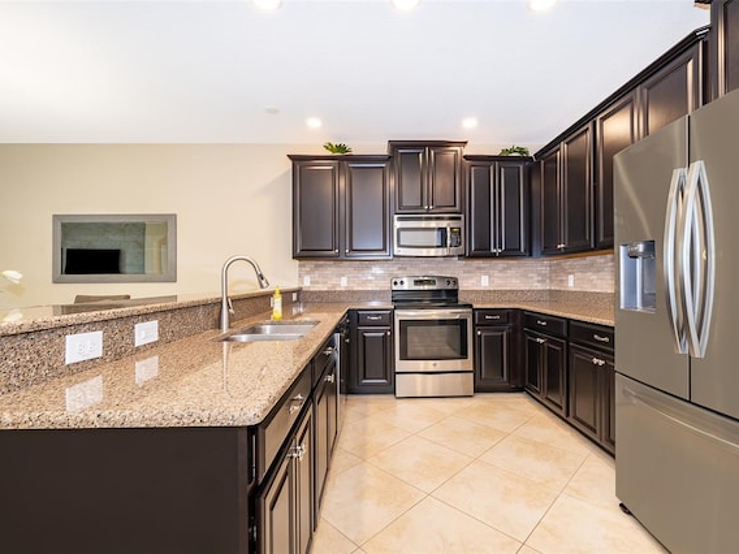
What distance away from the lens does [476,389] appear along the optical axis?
3.18 meters

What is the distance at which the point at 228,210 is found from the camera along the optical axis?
13.0 ft

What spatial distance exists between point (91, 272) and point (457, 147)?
4373mm

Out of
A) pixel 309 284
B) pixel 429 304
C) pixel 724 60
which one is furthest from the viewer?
pixel 309 284

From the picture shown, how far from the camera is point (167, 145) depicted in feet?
12.9

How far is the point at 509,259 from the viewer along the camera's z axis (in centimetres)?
362

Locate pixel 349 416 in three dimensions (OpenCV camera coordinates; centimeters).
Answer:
(-16, 116, 274)

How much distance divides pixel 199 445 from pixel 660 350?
65.3 inches

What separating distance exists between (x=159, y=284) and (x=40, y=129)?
1957mm

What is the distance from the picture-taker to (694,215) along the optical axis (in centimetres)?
114

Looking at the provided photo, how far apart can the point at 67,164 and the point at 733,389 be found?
18.9ft

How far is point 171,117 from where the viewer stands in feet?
10.8

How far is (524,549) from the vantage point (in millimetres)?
1402

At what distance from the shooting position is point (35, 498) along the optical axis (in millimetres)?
699

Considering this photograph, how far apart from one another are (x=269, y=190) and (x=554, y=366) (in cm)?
346

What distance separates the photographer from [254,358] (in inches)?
45.6

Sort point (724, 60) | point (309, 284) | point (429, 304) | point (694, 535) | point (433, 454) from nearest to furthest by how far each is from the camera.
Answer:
point (694, 535), point (724, 60), point (433, 454), point (429, 304), point (309, 284)

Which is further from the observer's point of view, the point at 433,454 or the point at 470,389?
the point at 470,389

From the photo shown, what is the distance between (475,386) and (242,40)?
3357 mm

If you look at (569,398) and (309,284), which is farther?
(309,284)

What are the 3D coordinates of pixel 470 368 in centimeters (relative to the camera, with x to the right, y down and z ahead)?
(98, 88, 313)

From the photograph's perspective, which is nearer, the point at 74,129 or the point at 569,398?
the point at 569,398

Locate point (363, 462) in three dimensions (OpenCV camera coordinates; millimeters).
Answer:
(-31, 1164, 2072)
